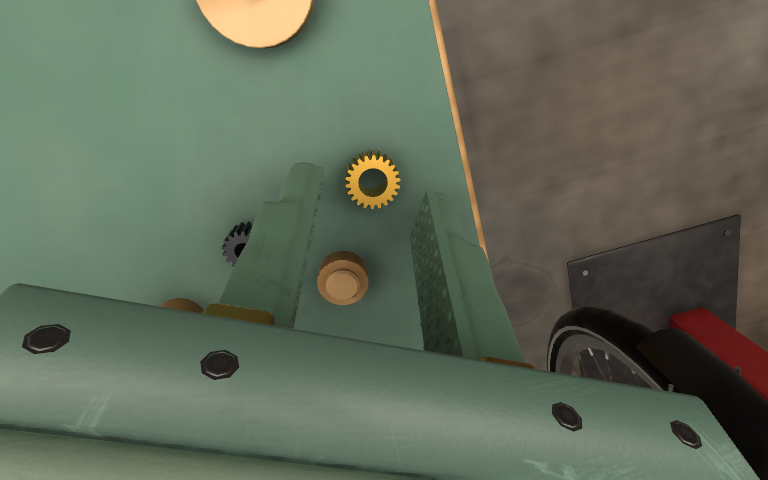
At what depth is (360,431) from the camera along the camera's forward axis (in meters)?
0.055

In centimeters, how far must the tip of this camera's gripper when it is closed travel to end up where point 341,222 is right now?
2.3

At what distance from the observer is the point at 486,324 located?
0.097 meters

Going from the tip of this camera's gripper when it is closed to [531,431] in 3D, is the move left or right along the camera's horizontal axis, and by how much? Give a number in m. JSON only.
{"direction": "right", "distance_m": 0.026}

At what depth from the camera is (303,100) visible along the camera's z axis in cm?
15.3

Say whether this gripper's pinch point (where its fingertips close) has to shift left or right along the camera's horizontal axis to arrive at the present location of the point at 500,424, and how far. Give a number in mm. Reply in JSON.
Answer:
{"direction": "right", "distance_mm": 21}

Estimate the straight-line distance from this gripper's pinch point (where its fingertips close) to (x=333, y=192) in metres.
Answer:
0.021

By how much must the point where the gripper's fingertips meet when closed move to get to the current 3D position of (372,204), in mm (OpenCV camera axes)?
(1, 0, 6)

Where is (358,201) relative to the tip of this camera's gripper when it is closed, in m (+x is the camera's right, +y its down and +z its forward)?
(-0.004, -0.001, 0.005)

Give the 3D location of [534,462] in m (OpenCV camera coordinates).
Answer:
(0.020, 0.029, 0.057)

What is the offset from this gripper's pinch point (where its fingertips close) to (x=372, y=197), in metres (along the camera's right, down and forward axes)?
(0.001, -0.002, 0.005)

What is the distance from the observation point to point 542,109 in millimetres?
1003

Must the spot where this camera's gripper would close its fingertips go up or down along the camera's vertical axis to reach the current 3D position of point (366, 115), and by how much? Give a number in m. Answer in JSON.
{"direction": "up", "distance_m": 0.032}

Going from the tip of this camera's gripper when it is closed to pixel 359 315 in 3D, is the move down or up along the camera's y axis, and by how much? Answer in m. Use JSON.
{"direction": "down", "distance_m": 0.045}

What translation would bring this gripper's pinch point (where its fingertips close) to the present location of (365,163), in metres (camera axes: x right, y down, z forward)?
(-0.001, -0.014, 0.000)

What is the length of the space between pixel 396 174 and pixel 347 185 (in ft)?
0.058

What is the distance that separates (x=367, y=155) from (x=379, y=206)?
19 millimetres

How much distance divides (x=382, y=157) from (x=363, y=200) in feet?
0.055

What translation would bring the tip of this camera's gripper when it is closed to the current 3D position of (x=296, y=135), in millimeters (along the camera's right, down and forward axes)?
(-26, -25, 6)

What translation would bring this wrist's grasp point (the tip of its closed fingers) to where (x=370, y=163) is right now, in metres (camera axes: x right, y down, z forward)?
(0.000, -0.014, 0.000)
